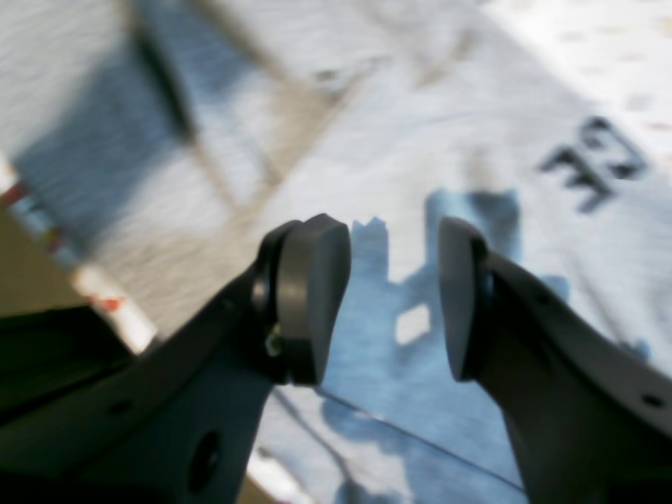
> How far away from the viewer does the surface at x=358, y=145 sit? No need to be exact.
Roughly 20 cm.
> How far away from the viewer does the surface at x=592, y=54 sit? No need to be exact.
Roughly 18 cm.
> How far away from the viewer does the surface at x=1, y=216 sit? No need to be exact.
Roughly 22 cm.
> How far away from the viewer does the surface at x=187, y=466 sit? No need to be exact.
Roughly 6 cm.
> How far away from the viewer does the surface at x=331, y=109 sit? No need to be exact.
Roughly 20 cm.
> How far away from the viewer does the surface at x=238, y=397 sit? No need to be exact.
Roughly 8 cm.
